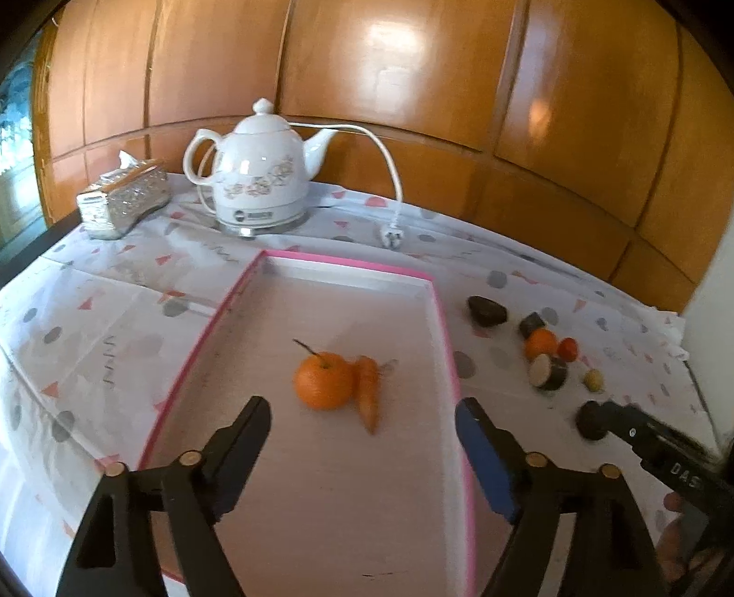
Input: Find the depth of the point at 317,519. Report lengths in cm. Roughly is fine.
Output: 13 cm
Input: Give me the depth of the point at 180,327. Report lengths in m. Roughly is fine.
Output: 0.23 m
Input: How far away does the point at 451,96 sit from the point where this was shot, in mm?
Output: 375 mm
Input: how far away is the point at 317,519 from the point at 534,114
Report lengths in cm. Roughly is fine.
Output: 59 cm
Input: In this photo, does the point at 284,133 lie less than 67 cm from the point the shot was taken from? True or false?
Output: true
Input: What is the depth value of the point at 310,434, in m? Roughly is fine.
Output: 0.17 m
